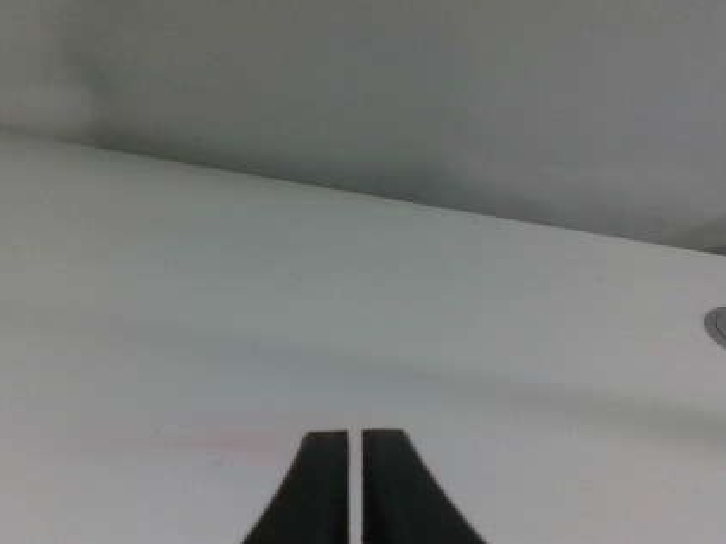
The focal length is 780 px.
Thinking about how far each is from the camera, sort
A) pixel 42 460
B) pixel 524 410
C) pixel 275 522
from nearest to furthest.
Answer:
pixel 275 522 < pixel 42 460 < pixel 524 410

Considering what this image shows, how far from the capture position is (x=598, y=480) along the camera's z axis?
1.196ft

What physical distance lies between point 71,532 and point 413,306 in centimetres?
23.8

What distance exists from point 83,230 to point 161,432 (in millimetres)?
190

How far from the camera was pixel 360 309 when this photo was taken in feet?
1.492

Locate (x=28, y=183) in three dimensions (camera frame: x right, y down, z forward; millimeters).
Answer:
(-230, -61, 527)

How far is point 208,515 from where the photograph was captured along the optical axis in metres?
0.312

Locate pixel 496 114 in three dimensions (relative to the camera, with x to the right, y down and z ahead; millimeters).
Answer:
(97, -114, 575)

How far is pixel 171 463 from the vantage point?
33.1 cm

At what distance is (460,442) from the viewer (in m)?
0.372

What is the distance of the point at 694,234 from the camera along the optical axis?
624 millimetres

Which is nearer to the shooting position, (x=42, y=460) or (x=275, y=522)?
(x=275, y=522)

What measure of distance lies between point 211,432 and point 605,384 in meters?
0.213

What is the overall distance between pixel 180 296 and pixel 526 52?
0.294m

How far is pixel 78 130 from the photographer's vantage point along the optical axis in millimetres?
601

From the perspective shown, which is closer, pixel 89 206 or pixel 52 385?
pixel 52 385

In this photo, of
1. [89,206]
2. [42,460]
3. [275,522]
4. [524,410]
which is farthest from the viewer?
[89,206]

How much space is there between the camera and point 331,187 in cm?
61.4

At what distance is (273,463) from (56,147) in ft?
1.175

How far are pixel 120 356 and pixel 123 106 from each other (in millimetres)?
271

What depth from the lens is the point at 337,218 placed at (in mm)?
553

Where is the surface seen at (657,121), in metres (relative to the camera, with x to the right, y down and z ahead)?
(0.210, -0.107, 0.575)
